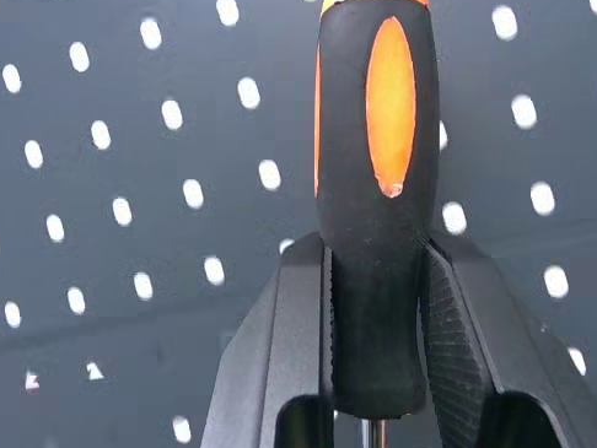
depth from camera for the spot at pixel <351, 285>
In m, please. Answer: Close to 0.082 m.
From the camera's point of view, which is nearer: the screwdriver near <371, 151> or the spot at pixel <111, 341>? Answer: The nearer one is the screwdriver near <371, 151>.
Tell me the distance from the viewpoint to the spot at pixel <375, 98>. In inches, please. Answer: The spot at pixel <375, 98> sits about 3.1 in away.
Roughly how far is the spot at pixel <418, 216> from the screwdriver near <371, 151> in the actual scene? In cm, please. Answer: It comes to 1.4 cm.
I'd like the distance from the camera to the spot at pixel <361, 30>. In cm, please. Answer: Maybe 7.8 cm.
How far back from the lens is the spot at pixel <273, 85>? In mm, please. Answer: Estimated at 141 mm.
